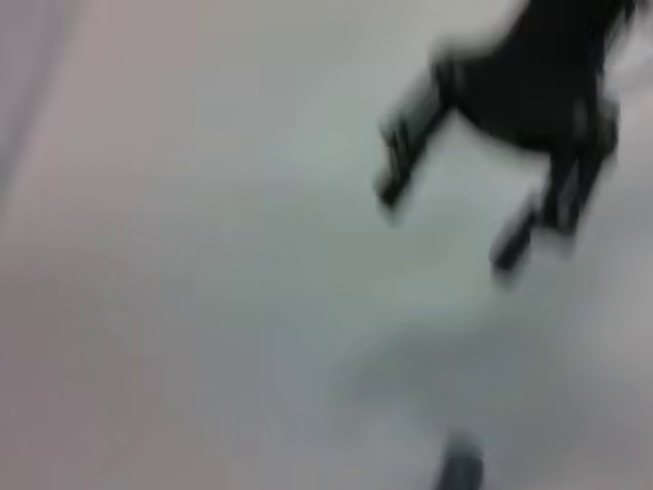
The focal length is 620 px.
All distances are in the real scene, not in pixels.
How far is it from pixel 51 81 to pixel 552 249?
16.72 inches

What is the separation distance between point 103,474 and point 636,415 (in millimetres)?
292

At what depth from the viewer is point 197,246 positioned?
0.427 metres

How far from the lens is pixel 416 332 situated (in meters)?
0.373

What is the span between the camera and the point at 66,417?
37.5 cm

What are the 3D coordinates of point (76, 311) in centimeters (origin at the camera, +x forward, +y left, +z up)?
(41.3, 16.1, -4.2)

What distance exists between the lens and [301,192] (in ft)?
1.438

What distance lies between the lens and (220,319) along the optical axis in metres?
0.396

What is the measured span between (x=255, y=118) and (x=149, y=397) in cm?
22.3

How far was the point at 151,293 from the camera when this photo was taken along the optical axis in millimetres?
413

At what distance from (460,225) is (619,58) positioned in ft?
0.604

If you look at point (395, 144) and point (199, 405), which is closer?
point (395, 144)

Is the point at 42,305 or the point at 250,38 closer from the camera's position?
the point at 42,305

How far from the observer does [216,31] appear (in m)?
0.537

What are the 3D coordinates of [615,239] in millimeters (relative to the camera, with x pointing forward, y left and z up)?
(387, -182, 5)

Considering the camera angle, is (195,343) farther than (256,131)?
No

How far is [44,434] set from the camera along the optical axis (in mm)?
371

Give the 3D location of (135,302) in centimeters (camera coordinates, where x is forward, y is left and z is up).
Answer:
(41.1, 12.1, -3.6)

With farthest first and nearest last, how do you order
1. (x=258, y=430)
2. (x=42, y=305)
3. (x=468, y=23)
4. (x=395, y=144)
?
(x=468, y=23) → (x=42, y=305) → (x=258, y=430) → (x=395, y=144)

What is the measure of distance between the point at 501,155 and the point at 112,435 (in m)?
0.308

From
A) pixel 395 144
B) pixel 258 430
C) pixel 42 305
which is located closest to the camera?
pixel 395 144

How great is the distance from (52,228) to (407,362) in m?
0.272

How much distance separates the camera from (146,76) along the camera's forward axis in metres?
0.521
